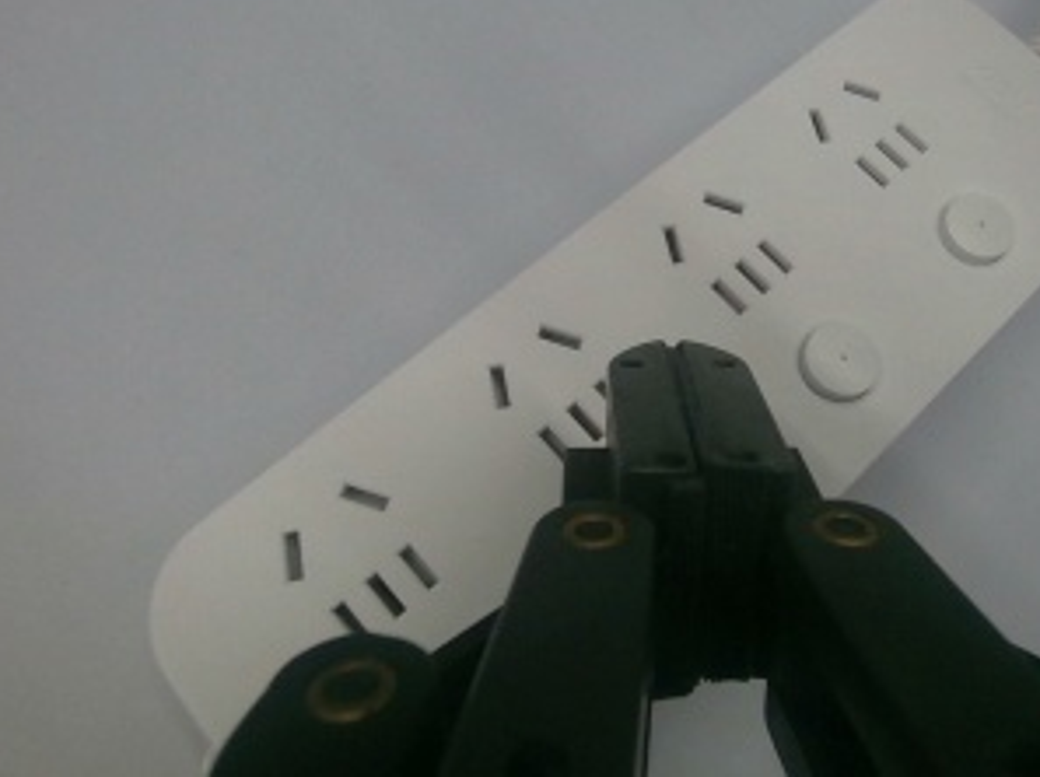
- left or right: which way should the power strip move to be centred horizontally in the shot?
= left
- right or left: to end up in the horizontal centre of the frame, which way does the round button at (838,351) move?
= left
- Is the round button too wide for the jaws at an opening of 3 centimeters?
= no
